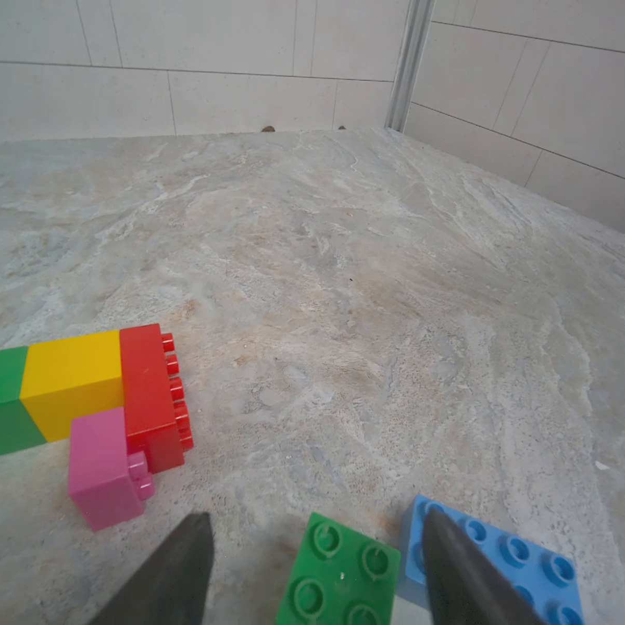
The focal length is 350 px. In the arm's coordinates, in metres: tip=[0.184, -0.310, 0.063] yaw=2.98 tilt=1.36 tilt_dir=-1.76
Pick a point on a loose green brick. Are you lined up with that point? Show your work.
Loose green brick: pixel (338, 576)
Where the gripper would land if lowered straight down: (308, 560)
Offset right in the picture: about 0.010 m
Offset up in the picture: about -0.003 m
Picture right, in the arm's axes = (cos(yaw), sin(yaw)) = (cos(2.98), sin(2.98)) = (-0.987, 0.161)
Picture up, in the arm's axes = (-sin(yaw), cos(yaw)) = (-0.161, -0.987)
Move = offset right * picture right + offset up * picture up = 0.010 * (-0.987, 0.161) + (-0.003) * (-0.161, -0.987) = (-0.009, 0.005) m
New position = tip + move = (0.184, -0.310) + (-0.009, 0.005) = (0.175, -0.305) m
Distance to move = sqrt((-0.009)^2 + 0.005^2) = 0.010 m
Lined up (within 0.02 m)? 0.010 < 0.02, so yes
